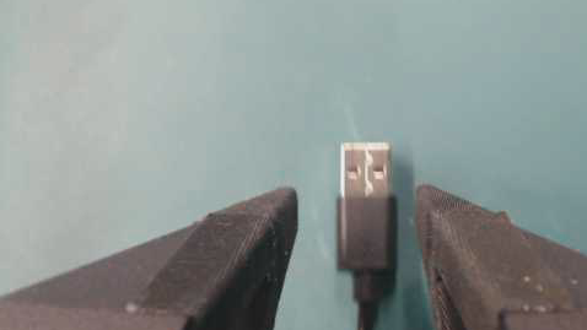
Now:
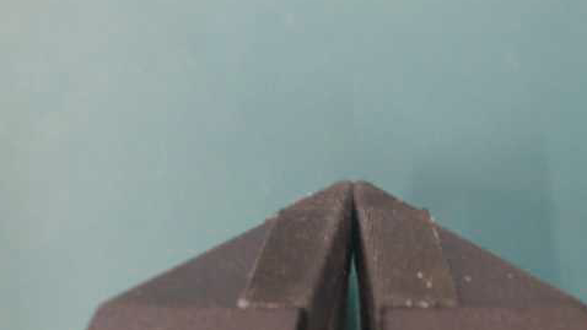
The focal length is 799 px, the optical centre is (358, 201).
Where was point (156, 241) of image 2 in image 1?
[149, 107]
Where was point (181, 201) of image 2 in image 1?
[169, 70]
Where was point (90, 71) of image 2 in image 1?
out of view
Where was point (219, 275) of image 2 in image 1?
on the gripper
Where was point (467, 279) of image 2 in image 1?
on the gripper
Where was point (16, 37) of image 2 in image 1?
out of view
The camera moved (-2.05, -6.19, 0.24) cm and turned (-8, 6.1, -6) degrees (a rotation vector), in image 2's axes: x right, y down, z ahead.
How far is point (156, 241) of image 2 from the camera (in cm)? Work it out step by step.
In image 1: (149, 107)
Lens distortion: small
With the camera's turn undone = (149, 107) rotated by (8, -6.1, 6) degrees = (65, -42)
Disparity in y = -42 - 241 = -283 px
Pixels from centre = -42 - 201 = -243 px
Depth = (focal length * move down - pixels from centre * move ahead) / disparity = (799 * (-6.19) - (-243) * 0.24) / (-283) = (-4945.81 - (-58.32)) / (-283) = -4887.49 / (-283) = 17.3 cm
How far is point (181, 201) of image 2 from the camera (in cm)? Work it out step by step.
In image 1: (169, 70)
Lens distortion: small
With the camera's turn undone = (169, 70) rotated by (8, -6.1, 6) degrees = (90, -79)
Disparity in y = -79 - 201 = -280 px
Pixels from centre = -79 - 201 = -280 px
Depth = (focal length * move down - pixels from centre * move ahead) / disparity = (799 * (-6.19) - (-280) * 0.24) / (-280) = (-4945.81 - (-67.2)) / (-280) = -4878.61 / (-280) = 17.4 cm
